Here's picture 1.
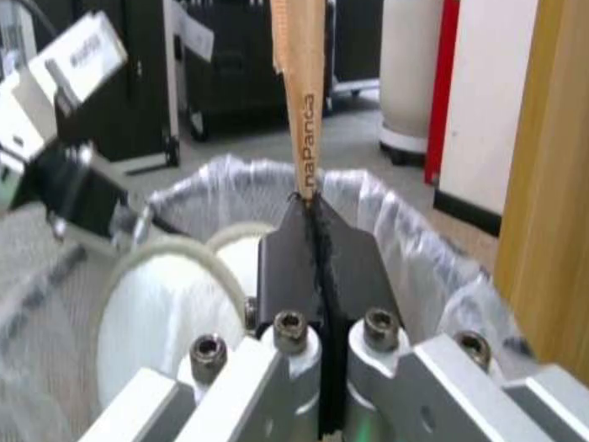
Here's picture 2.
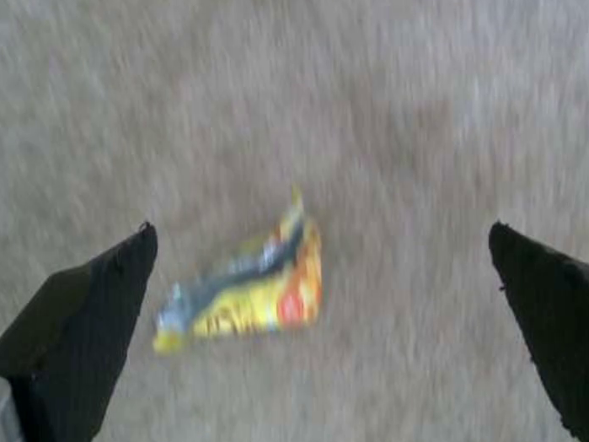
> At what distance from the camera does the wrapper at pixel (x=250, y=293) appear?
24.2 centimeters.
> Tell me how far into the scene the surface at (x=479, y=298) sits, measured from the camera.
26.1 centimeters.
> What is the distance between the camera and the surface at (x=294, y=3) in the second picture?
27.2 centimeters.
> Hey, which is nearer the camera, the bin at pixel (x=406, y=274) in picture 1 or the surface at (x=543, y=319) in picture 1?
The bin at pixel (x=406, y=274) in picture 1.
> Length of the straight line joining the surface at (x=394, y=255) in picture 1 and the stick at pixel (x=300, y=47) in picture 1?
14.5 centimeters.
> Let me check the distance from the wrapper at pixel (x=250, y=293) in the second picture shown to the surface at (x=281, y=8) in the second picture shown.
14.2 centimeters.
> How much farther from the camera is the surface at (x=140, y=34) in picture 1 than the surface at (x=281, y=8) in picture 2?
120.6 centimeters.
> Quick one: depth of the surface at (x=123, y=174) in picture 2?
26.2 centimeters.
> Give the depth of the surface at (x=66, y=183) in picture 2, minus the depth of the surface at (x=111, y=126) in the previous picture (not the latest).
-122.8 centimeters.
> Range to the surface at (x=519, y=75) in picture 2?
27.2 centimeters.
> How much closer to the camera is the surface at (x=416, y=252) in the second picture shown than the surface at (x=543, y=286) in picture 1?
18.0 centimeters.
